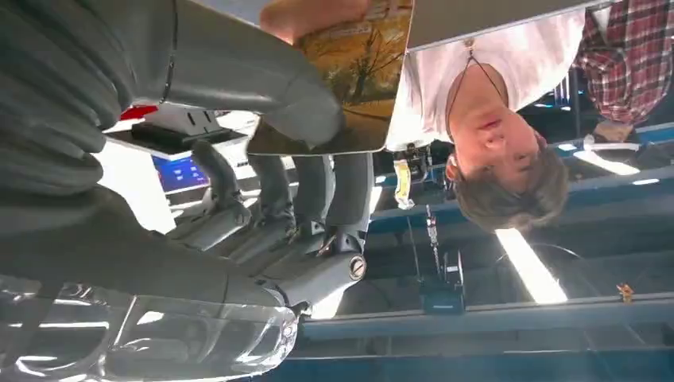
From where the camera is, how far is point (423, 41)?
0.803 ft

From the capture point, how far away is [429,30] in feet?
0.802

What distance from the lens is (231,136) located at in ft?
4.807

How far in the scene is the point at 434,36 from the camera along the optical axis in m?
0.243

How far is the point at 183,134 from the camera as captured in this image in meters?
1.273
